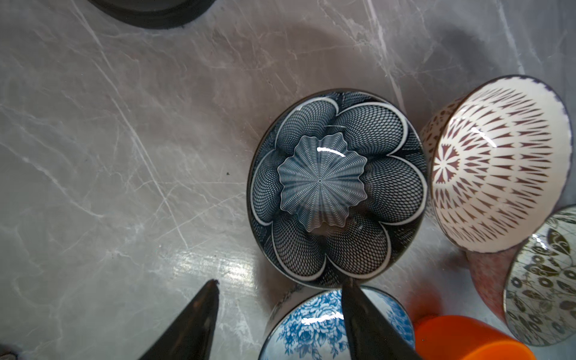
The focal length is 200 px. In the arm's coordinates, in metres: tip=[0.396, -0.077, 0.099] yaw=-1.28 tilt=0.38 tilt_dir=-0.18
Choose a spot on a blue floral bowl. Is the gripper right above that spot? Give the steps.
Blue floral bowl: at (337, 196)
Where the gripper would land: (274, 262)
Gap right in the image ≈ 0.056 m
Gap up in the image ≈ 0.025 m
Image right, in the arm's axes = (cos(yaw), sin(yaw)) = (cos(-1.28), sin(-1.28)) = (0.287, -0.958)
Image up, in the arm's axes = (-sin(yaw), cos(yaw)) = (0.958, 0.287)
Move = gap right × image right + gap up × image up = 0.056 × (0.287, -0.958) + 0.025 × (0.958, 0.287) = (0.040, -0.046) m
Target = tip + move = (0.396, -0.077) + (0.040, -0.046) = (0.436, -0.123) m
Distance to move = √(0.040² + (-0.046)²) = 0.061 m
Lined up (within 0.02 m)? 0.061 ≥ 0.02, so no
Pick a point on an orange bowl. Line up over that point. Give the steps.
Orange bowl: at (451, 336)
Where the gripper would land: (274, 262)
Gap right in the image ≈ 0.154 m
Gap up in the image ≈ -0.089 m
Image right, in the arm's axes = (cos(yaw), sin(yaw)) = (cos(-1.28), sin(-1.28)) = (0.287, -0.958)
Image up, in the arm's axes = (-sin(yaw), cos(yaw)) = (0.958, 0.287)
Move = gap right × image right + gap up × image up = 0.154 × (0.287, -0.958) + (-0.089) × (0.958, 0.287) = (-0.041, -0.173) m
Target = tip + move = (0.396, -0.077) + (-0.041, -0.173) = (0.355, -0.250) m
Distance to move = √((-0.041)² + (-0.173)²) = 0.178 m
Lined up to begin with (within 0.02 m)? 0.178 ≥ 0.02, so no
